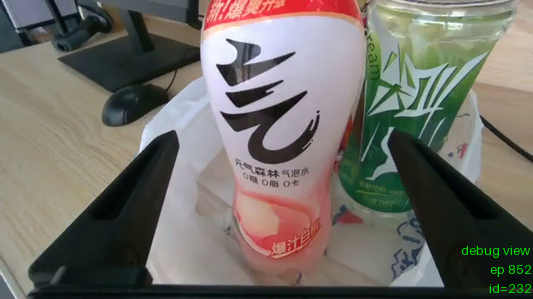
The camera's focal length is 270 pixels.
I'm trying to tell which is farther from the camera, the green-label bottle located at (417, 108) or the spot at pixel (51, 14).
the spot at pixel (51, 14)
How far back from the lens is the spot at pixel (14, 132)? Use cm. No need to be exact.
Close to 34 cm.
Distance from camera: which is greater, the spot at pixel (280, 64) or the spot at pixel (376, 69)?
The spot at pixel (376, 69) sits farther back.
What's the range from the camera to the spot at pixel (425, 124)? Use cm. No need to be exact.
Maybe 16 cm.
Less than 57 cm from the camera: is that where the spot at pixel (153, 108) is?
Yes.
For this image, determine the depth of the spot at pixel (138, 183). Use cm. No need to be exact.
I'd estimate 8 cm.
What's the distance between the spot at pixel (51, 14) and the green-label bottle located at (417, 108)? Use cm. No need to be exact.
Somewhere around 123 cm.
